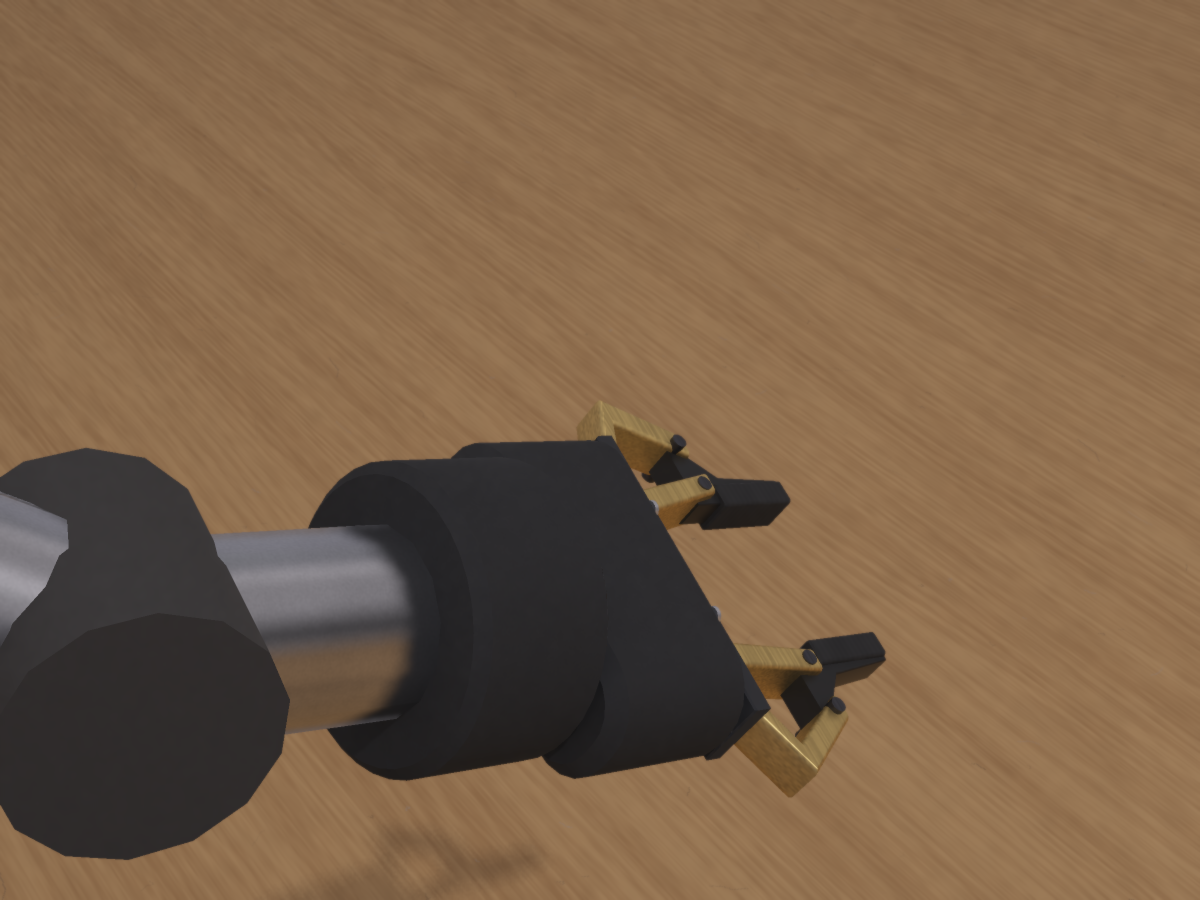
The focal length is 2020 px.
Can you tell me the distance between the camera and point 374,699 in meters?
0.442

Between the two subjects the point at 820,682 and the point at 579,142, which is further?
the point at 579,142

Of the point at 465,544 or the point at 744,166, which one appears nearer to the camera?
the point at 465,544

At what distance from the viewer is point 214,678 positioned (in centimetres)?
39.0

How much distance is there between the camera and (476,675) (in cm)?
44.0

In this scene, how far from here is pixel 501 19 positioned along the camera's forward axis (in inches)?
74.09

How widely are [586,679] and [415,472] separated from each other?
61mm

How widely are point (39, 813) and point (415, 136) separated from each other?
1.304 metres

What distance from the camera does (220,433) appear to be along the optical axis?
125.9 cm

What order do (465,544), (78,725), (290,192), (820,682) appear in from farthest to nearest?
1. (290,192)
2. (820,682)
3. (465,544)
4. (78,725)

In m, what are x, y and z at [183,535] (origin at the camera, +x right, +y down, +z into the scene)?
(-0.084, 0.017, 0.410)

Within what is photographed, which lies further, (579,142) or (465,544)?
(579,142)

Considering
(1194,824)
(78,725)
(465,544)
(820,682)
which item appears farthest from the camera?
(1194,824)

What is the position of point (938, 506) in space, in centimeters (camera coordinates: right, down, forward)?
(20.0, 3.3, 119.2)

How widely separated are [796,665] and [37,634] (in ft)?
0.711

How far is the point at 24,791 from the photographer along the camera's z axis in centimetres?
38.5

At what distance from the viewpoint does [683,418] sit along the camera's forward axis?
50.24 inches

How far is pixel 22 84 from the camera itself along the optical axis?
5.719 ft

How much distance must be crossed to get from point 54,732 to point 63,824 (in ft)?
0.074

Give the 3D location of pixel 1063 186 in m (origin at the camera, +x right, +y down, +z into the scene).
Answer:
(0.361, -0.205, 1.573)

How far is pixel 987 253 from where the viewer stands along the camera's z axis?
147.4 cm

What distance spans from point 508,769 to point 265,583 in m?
0.589

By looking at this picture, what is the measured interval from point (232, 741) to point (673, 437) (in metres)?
0.198
